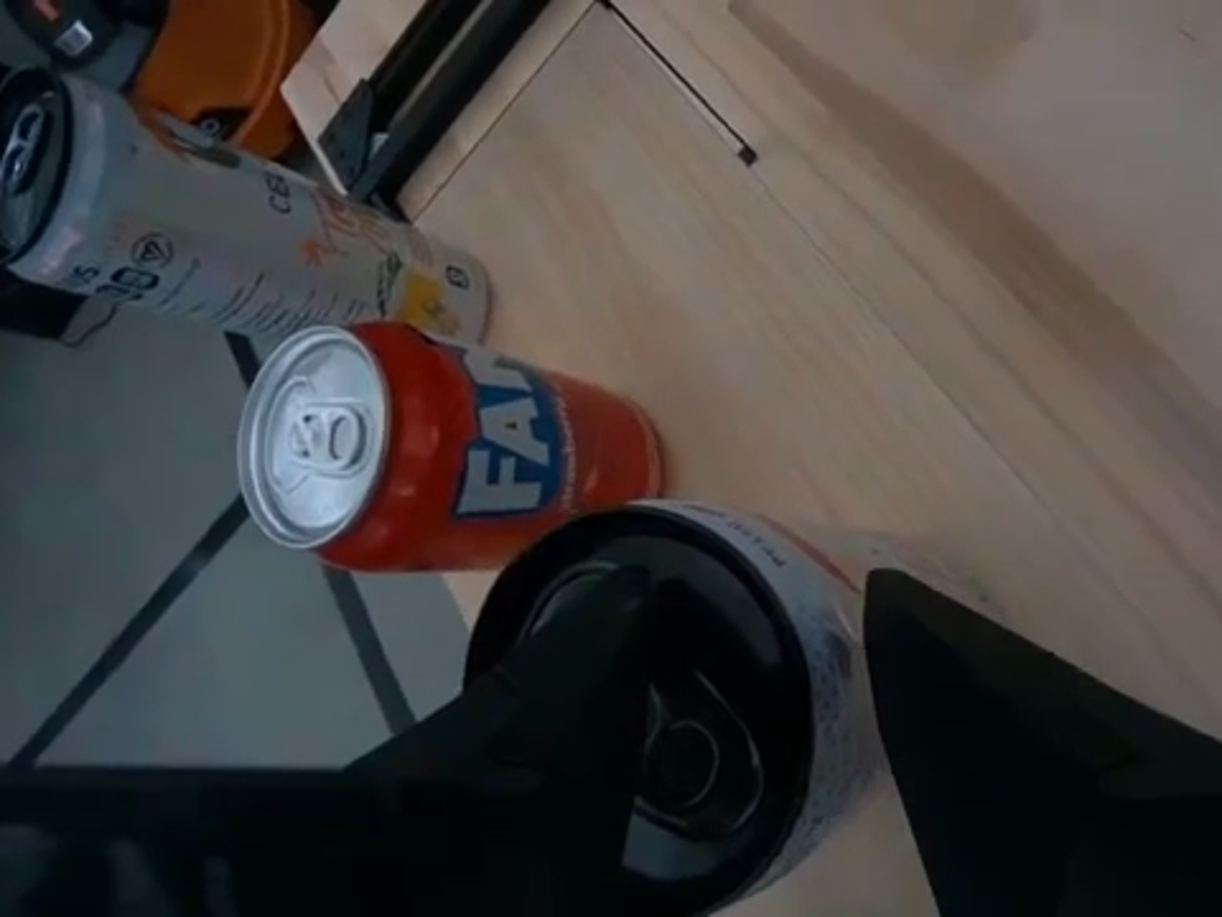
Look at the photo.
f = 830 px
Where would you grab the silver can seen at 123,212, its left or right side, to pull it out toward the nearest side edge of the image?

left

Compared with the orange can seen at 428,449, does the silver can seen at 123,212 have more room between it and the photo's top edge?

no

Viewing this photo the right way up, on which side of the orange can seen at 428,449 does the silver can seen at 123,212 appear: right or left?

left

